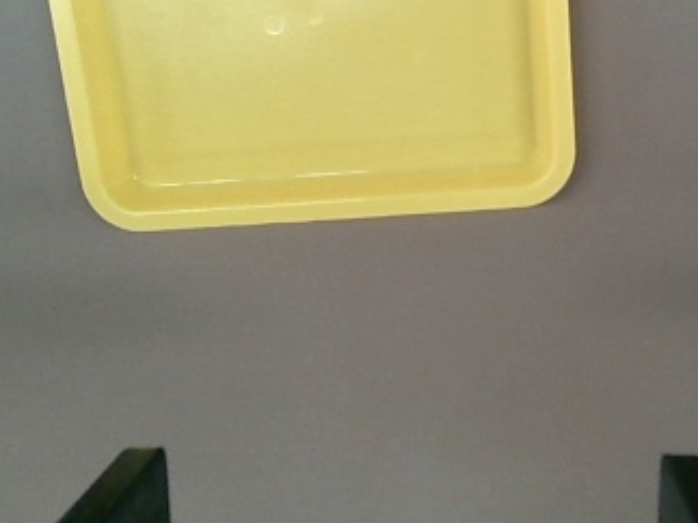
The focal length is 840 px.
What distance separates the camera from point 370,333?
62.8 cm

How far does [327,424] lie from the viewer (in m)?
0.658

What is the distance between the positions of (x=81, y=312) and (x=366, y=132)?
0.841 ft

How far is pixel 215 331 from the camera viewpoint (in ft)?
2.131

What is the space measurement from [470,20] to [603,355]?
260 mm

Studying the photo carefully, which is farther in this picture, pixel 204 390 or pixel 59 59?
pixel 204 390

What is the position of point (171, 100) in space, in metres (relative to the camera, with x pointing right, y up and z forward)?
(-0.122, 0.113, 0.598)

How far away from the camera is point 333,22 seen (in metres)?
0.560

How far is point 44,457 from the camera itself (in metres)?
0.709

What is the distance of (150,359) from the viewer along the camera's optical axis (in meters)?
0.666

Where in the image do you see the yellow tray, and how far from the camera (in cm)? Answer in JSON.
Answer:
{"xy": [310, 7], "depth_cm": 55.9}

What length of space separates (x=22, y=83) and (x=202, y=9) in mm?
141

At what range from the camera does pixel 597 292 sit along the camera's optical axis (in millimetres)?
587

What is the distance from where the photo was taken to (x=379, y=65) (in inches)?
22.18

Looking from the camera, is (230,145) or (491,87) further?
(230,145)

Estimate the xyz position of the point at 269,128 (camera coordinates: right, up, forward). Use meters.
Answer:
(-0.055, 0.093, 0.592)

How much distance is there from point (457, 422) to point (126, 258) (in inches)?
10.69

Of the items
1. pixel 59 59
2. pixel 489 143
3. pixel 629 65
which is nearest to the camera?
pixel 629 65
